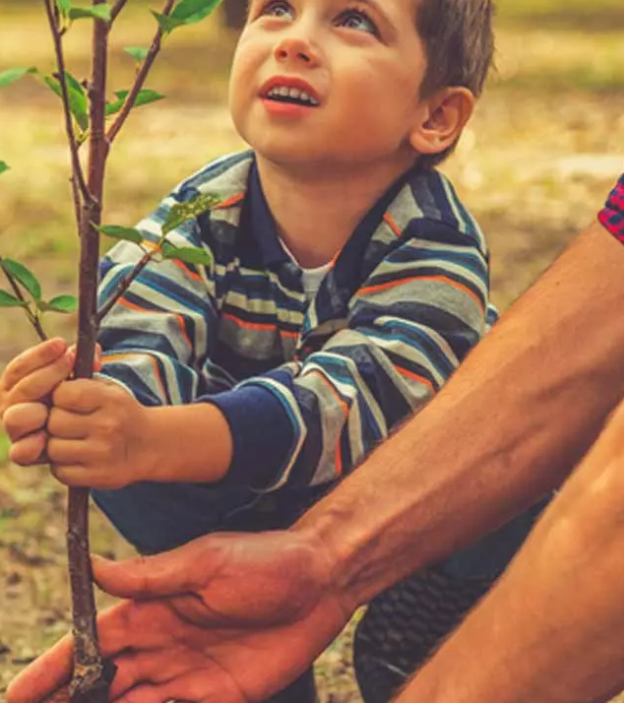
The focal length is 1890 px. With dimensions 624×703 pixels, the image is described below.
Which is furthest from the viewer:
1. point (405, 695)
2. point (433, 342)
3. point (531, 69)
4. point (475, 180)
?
point (531, 69)

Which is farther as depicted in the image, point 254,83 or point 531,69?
point 531,69

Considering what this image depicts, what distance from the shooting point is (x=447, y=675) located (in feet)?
6.87

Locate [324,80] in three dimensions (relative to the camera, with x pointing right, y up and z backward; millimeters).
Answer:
(17, 382, -2664)

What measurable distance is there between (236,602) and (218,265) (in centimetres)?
57

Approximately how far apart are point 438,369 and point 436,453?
192mm

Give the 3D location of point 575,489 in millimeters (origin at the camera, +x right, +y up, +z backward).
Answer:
(282, -148, -2019)

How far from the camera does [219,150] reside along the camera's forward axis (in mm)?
9551

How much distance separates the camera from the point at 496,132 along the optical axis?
10392mm

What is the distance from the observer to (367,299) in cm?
265

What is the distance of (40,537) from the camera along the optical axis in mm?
4075

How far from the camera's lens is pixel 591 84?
12.8 metres

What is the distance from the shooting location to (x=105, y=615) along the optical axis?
8.08 ft

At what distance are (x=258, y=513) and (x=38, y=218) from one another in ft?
17.2

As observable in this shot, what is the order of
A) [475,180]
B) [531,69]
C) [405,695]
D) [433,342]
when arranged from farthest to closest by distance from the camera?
1. [531,69]
2. [475,180]
3. [433,342]
4. [405,695]

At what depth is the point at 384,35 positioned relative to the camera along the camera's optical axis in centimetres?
273

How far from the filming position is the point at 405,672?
9.39 ft

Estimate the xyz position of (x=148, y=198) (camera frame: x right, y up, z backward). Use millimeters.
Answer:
(-692, 647, -8018)

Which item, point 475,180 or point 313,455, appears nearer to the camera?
point 313,455

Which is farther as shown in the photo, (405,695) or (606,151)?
(606,151)

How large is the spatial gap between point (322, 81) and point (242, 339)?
1.29ft

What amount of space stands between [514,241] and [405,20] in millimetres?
4362

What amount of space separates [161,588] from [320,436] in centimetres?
30
